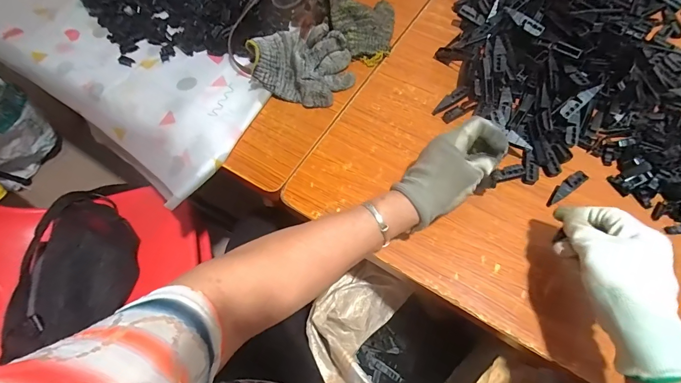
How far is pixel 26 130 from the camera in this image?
95.1cm

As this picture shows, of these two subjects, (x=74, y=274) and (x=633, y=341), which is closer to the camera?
(x=633, y=341)

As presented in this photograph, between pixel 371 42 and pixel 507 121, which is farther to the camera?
pixel 371 42

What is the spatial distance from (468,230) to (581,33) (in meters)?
0.322

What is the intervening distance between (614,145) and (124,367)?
57.2 centimetres

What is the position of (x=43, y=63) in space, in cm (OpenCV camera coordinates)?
(-49.3, -21.3, 57.0)

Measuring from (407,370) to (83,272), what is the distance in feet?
2.006

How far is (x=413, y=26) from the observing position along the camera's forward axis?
1.912ft

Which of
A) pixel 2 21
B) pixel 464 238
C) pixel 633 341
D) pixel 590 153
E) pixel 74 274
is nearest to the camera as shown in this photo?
pixel 633 341

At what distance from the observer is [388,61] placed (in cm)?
54.6

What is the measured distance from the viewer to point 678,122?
1.483ft

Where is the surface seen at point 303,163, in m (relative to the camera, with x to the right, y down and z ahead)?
(-0.051, -0.038, 0.471)

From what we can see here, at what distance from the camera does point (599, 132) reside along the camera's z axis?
0.469 meters

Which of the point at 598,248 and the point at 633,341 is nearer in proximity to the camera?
the point at 633,341

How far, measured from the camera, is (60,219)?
558mm

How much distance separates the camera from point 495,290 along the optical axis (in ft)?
1.277

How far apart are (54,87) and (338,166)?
517 millimetres

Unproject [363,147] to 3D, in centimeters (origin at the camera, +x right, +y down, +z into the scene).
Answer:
(3.2, -6.2, 47.9)

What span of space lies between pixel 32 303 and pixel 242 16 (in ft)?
1.754

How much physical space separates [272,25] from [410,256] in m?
0.436

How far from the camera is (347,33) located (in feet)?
1.754

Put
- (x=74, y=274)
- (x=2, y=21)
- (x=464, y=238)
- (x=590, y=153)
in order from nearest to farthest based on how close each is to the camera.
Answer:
(x=464, y=238) < (x=590, y=153) < (x=74, y=274) < (x=2, y=21)

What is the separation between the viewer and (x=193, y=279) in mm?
289
